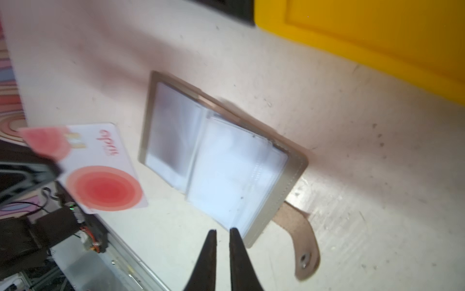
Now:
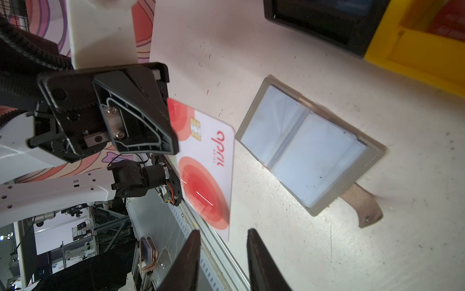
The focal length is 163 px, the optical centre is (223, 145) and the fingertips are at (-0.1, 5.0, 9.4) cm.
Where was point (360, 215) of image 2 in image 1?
[295, 247]
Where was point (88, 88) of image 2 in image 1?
out of view
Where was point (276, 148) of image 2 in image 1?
[187, 168]
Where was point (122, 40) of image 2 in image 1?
out of view
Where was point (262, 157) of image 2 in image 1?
[175, 181]
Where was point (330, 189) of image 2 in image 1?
[259, 213]
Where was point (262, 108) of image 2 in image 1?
[157, 116]
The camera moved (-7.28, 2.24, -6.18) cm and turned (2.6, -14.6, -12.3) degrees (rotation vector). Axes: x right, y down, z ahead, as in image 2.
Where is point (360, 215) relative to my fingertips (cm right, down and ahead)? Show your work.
Match in image 1: (295, 247)
Lens distortion: small
Without the rotation = (295, 247) rotated by (-2.6, 14.6, 12.3) degrees = (325, 294)
Shift in y = 294 - 215 = 79 px
Pixels from centre = 294 - 145 = 149 px
Depth = (focal length * move down - pixels from centre * move ahead) / shift = (163 * 2.24 - 149 * (-6.18)) / 79 = (365.12 - (-920.82)) / 79 = 1285.94 / 79 = 16.3 cm
Right of the camera: about 13.7 cm
Down from the camera: about 6.6 cm
From the fingertips = (right, down, depth) - fingertips = (13.7, 6.6, 16.3) - (-0.1, 5.0, 9.4) = (13.8, 1.6, 6.9) cm
Between the fingers? no
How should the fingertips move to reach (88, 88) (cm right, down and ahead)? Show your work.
Match in image 1: out of view, so can't triangulate
Estimated depth: about 12.3 cm
Right of the camera: about -10.2 cm
Down from the camera: about -4.0 cm
From the fingertips = (right, down, depth) - fingertips = (-10.2, -4.0, 12.3) - (-0.1, 5.0, 9.4) = (-10.1, -9.0, 2.9) cm
Between the fingers? no
